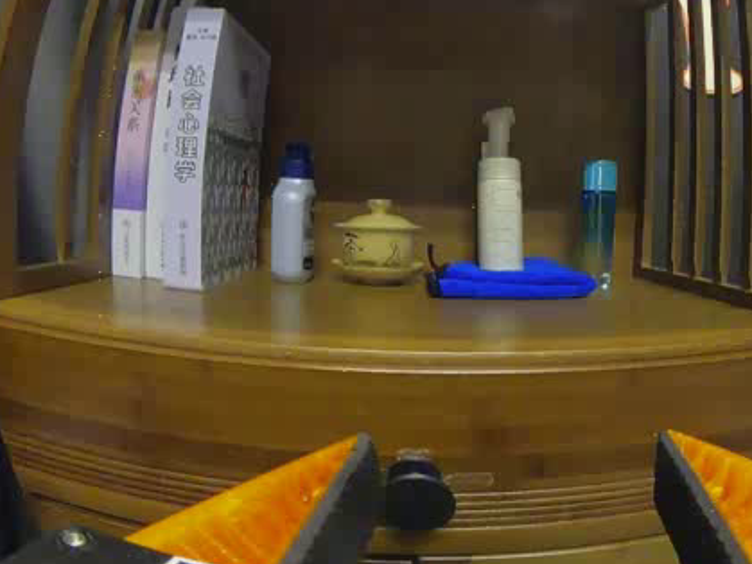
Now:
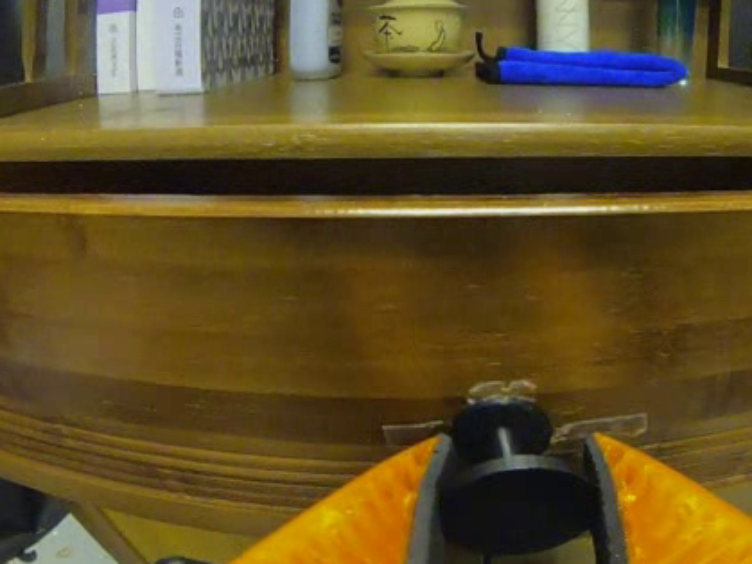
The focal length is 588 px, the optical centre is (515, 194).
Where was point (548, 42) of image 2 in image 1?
[486, 256]
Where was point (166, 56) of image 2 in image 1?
[172, 260]
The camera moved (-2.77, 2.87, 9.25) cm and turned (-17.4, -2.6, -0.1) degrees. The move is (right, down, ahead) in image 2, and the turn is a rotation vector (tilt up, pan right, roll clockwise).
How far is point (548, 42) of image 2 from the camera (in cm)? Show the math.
Same point in image 1: (486, 256)
Lens distortion: too large to triangulate
Depth by eye: about 45.5 cm
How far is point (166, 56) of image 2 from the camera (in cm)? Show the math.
Same point in image 1: (172, 260)
Lens distortion: too large to triangulate
Depth by eye: about 30.2 cm
